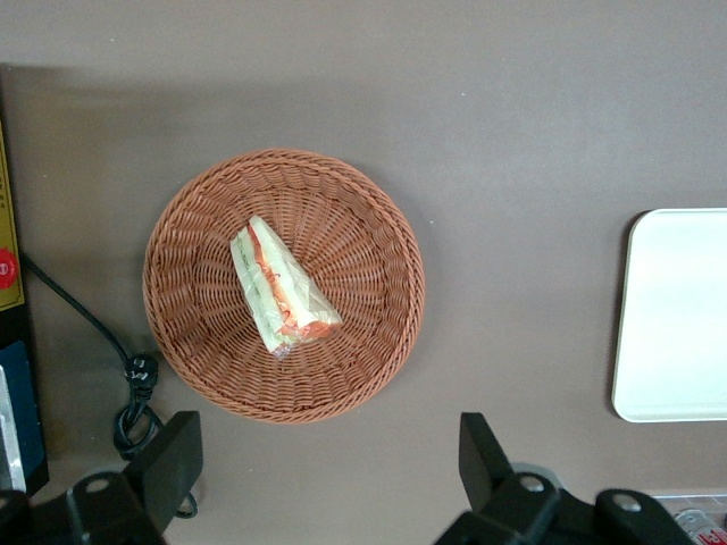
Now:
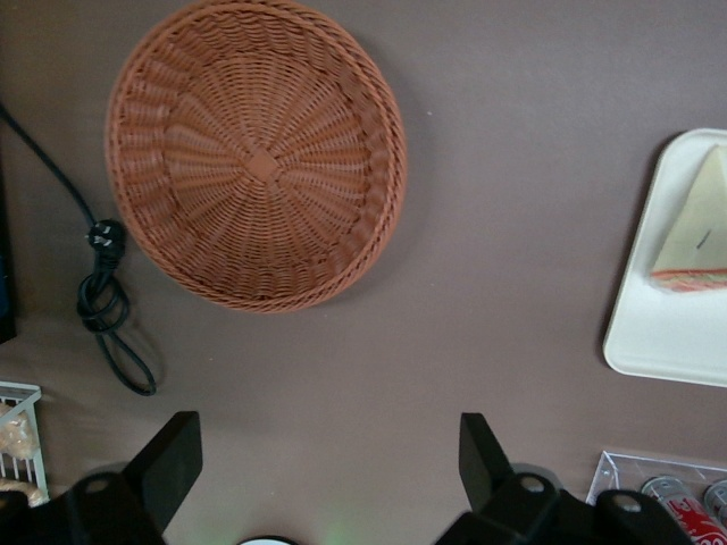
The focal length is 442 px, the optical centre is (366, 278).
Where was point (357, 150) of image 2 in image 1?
[373, 262]
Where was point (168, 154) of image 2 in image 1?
[198, 287]
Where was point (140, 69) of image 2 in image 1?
[174, 221]
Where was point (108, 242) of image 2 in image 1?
[145, 375]
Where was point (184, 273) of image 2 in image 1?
[226, 396]
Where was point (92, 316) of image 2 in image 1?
[131, 449]
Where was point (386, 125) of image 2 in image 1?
[402, 243]
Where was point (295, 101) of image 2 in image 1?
[313, 227]
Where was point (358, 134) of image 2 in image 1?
[372, 248]
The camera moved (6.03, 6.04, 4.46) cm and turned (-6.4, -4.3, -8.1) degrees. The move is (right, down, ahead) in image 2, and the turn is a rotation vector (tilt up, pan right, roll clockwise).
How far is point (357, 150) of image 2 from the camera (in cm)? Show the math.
In image 1: (373, 262)
Lens distortion: small
Without the rotation = (373, 262) rotated by (6.4, 4.3, 8.1) degrees = (412, 216)
Disparity in y = 216 - 150 = 66 px
Pixels from centre = 216 - 278 = -62 px
Depth = (focal length * move down - pixels from centre * move ahead) / disparity = (442 * 6.04 - (-62) * 4.46) / 66 = (2669.68 - (-276.52)) / 66 = 2946.2 / 66 = 44.6 cm
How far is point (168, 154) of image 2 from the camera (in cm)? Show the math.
In image 1: (198, 287)
Lens distortion: small
Without the rotation = (198, 287) rotated by (6.4, 4.3, 8.1) degrees = (238, 217)
Disparity in x = 238 - 168 = 70 px
Pixels from centre = 238 - 366 = -128 px
Depth = (focal length * move right - pixels from centre * move ahead) / disparity = (442 * 6.03 - (-128) * 4.46) / 70 = (2665.26 - (-570.88)) / 70 = 3236.14 / 70 = 46.2 cm
